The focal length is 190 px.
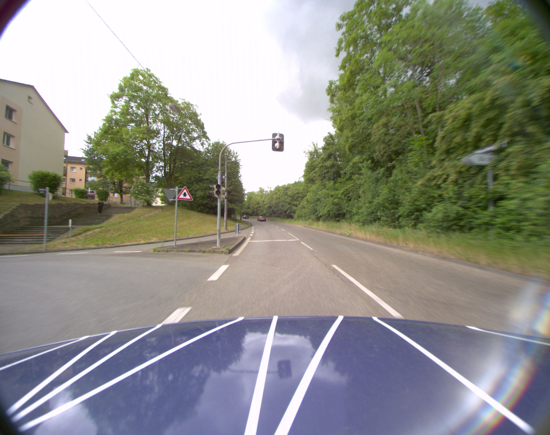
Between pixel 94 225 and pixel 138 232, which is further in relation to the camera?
pixel 94 225

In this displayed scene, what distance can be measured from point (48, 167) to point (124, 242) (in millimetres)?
21134

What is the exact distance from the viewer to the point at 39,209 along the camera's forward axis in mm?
16049

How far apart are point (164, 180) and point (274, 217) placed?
28.7m

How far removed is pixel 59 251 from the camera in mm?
11612

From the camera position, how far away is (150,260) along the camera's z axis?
828cm

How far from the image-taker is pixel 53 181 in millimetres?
18256

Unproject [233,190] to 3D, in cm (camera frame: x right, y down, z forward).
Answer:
(-722, -503, 3300)

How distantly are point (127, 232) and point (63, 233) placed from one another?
3947 millimetres

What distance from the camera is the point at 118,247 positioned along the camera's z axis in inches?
521

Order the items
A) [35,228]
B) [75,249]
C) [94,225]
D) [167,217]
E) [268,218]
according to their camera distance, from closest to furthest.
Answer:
[75,249]
[35,228]
[94,225]
[167,217]
[268,218]

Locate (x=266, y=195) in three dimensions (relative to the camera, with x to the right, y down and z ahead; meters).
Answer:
(-3.45, -8.63, 70.31)

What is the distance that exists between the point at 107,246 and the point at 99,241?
127 cm

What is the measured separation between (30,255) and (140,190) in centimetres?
1799

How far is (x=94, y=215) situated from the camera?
20.9m

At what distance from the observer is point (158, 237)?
16624 mm

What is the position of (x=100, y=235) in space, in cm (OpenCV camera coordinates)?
(-1400, 129, 1540)

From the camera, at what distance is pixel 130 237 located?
15856 millimetres

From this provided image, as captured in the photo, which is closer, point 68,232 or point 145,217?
point 68,232

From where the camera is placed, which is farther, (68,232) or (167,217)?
(167,217)

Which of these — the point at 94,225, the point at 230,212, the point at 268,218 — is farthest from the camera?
the point at 268,218

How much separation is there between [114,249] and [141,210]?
1554 cm

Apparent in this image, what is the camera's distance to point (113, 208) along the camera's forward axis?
86.0 feet
